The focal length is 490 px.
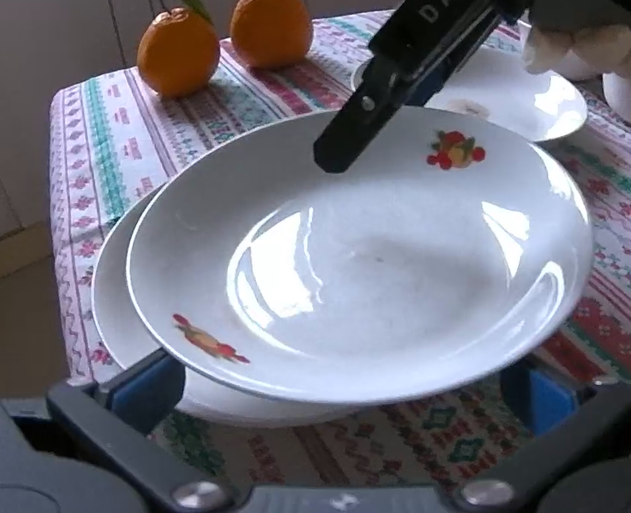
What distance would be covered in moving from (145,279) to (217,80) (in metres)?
0.34

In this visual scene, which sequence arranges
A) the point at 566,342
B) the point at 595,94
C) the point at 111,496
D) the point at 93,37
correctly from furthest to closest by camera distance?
the point at 93,37
the point at 595,94
the point at 566,342
the point at 111,496

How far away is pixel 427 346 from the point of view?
0.16m

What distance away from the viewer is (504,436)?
174mm

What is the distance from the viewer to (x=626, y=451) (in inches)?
3.11

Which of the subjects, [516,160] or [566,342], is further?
[566,342]

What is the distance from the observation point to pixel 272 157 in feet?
0.70

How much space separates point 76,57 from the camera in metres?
0.90

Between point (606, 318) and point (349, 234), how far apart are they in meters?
0.13

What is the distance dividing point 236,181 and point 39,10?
0.91 meters

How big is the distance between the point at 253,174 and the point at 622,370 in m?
0.19

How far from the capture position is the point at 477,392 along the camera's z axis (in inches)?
7.51

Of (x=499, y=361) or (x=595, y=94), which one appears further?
(x=595, y=94)

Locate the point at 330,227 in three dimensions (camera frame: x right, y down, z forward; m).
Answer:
(0.006, -0.012, 0.202)

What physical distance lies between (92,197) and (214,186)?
15.9 cm

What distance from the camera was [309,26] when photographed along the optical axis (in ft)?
1.45

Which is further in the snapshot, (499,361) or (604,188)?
(604,188)

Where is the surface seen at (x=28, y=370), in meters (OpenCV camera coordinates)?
(-0.602, 0.243, 0.888)

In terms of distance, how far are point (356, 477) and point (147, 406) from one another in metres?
0.09

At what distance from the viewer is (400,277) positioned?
0.18 meters

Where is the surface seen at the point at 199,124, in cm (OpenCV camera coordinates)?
(-9.5, -10.5, 38.0)

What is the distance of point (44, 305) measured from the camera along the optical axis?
39.80 inches

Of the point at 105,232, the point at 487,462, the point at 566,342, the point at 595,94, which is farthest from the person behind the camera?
the point at 595,94
